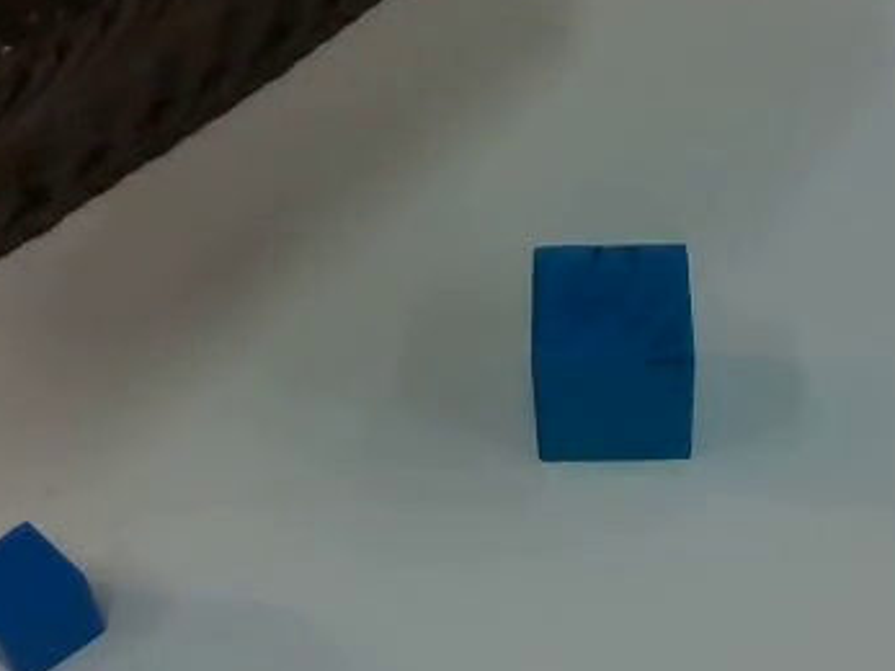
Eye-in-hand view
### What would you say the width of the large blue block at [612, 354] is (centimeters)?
Approximately 4.8 cm.

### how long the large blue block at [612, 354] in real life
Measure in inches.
Approximately 2.7 in.

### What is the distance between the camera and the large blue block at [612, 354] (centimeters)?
Approximately 46.8 cm.

